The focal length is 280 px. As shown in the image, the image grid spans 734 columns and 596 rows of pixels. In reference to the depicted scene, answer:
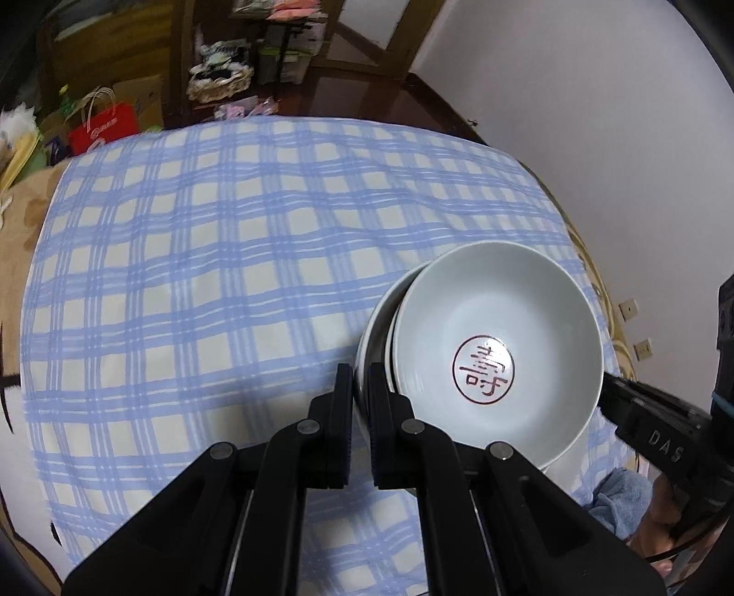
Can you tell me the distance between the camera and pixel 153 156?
0.813ft

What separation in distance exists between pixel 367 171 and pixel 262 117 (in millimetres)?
178

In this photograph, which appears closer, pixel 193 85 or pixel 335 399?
pixel 335 399

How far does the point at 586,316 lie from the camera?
4.79 inches

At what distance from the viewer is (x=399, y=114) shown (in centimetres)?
139.7

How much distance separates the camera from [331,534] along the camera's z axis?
0.162 metres

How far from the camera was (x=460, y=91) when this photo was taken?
4.484 feet

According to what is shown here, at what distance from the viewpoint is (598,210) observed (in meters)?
0.887

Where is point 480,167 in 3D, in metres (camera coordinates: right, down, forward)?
(0.204, -0.228, 0.425)

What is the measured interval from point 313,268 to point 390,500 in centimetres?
21.4

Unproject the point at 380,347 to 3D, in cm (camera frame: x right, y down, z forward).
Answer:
(0.8, 2.1, 12.3)

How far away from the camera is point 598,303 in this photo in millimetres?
407

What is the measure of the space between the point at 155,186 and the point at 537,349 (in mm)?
385

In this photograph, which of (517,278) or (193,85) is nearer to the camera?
(517,278)

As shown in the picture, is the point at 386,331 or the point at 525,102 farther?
the point at 525,102

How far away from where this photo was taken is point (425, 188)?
35.9cm

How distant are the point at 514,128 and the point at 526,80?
0.303m
